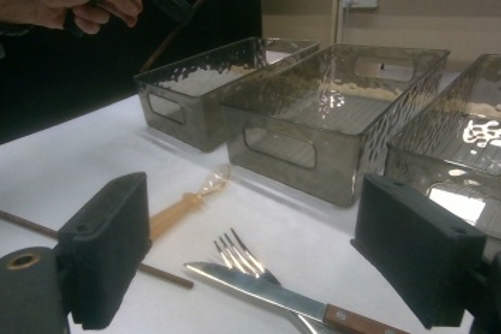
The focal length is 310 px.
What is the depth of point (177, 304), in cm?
22.1
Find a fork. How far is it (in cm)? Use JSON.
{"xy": [238, 259], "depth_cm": 24.8}
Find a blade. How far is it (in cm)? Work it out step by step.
Location: (256, 288)
Opposite edges: (194, 263), (323, 314)
Size in pixels = √((323 − 194)² + (314 − 263)²) = 139 px
Real size ≈ 10.0 cm
Depth = focal length × real size / size in pixels = 310 × 10.0 / 139 = 22.3 cm
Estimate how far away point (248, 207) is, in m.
0.300
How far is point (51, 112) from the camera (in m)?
1.003
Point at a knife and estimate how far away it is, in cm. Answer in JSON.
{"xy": [355, 324], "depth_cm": 18.1}
